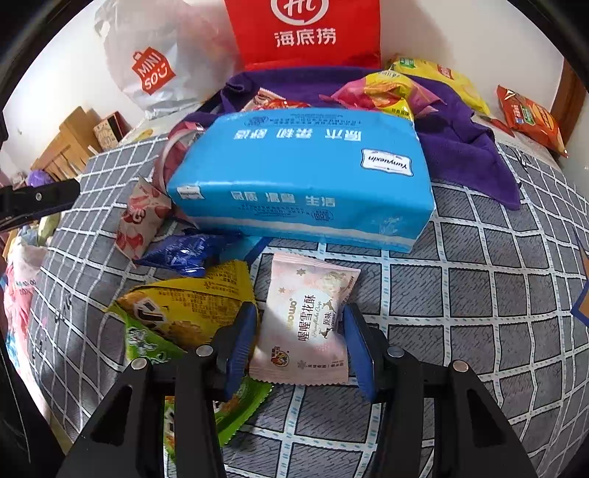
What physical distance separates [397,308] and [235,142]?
0.141m

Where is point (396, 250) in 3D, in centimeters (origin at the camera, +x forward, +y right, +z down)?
(13.6, 6.2, 0.0)

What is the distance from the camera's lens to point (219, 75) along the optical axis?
0.966ft

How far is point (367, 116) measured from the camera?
0.409ft

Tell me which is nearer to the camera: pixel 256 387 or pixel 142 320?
pixel 142 320

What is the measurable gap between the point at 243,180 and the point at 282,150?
0.088 ft

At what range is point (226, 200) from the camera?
122mm

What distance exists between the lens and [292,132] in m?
0.121

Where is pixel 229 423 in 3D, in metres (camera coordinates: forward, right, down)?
(0.085, -0.035, 0.086)

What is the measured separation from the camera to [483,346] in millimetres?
99

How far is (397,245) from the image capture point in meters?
0.129

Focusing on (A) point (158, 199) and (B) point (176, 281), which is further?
(A) point (158, 199)

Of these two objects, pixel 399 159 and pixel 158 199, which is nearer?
pixel 399 159

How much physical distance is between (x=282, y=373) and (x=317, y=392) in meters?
0.022

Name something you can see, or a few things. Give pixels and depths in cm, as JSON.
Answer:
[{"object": "yellow-green snack bag", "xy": [184, 313], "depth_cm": 9.6}, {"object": "grey checked cloth", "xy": [479, 294], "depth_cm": 11.7}, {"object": "pale pink snowflake-crisp packet", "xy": [309, 324], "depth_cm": 10.5}, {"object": "blue wrapper", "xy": [184, 254], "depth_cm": 11.8}]

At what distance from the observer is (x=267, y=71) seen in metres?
0.279

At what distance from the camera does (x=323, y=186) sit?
103 millimetres
